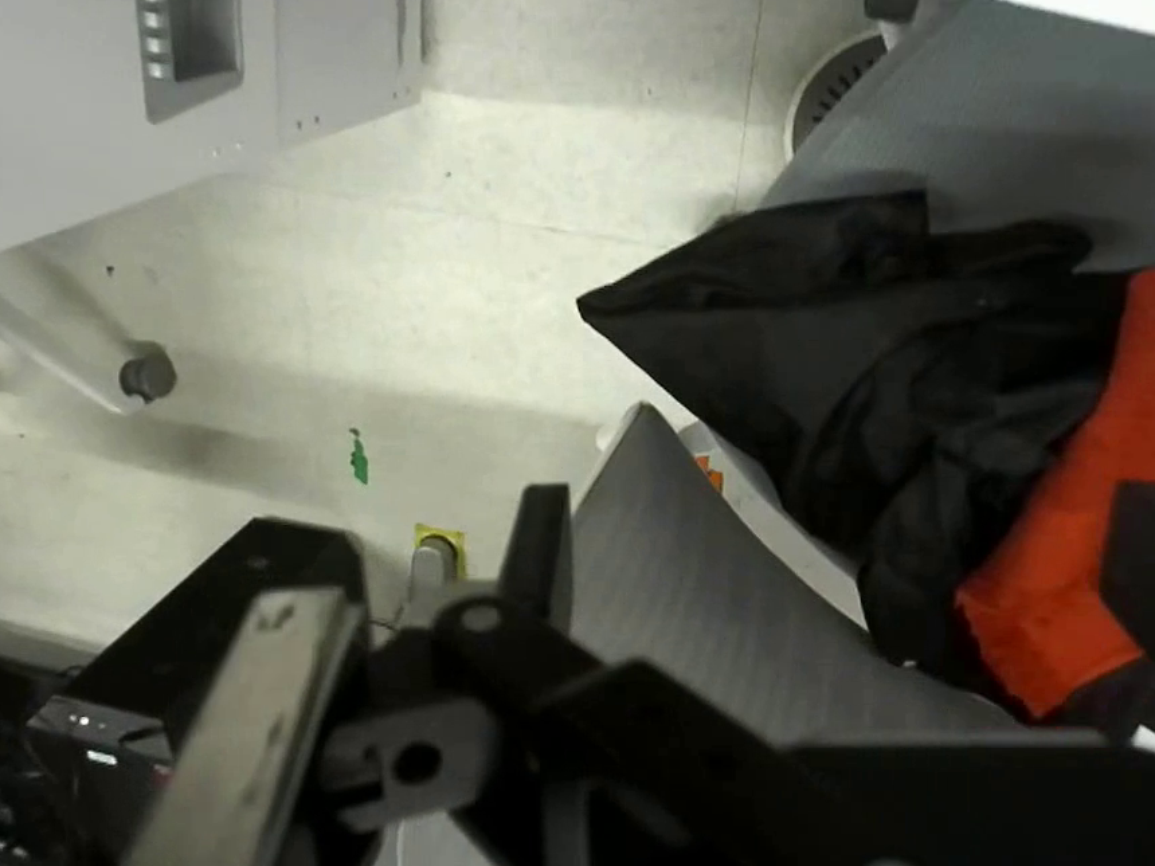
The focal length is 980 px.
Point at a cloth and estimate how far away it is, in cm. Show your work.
Pixel: (887, 352)
Opposite edges: (770, 476), (1053, 224)
Size in the image = sqrt((1053 - 770)**2 + (476 - 224)**2) = 379 px
True size ~ 24.4 cm
Depth = focal length * true size / size in the image = 980 * 24.4 / 379 = 63.1 cm
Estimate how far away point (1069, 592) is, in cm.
56.6
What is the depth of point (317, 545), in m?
1.505
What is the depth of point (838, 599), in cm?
75.7
